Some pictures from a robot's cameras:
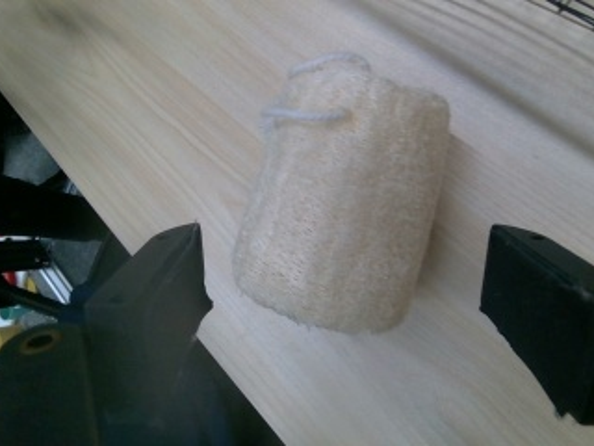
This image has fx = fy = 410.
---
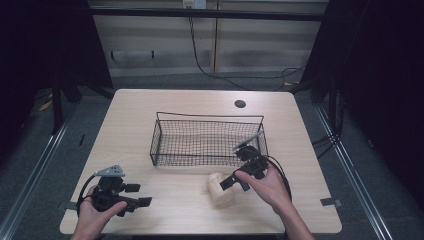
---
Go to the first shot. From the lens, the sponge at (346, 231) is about 12 cm away.
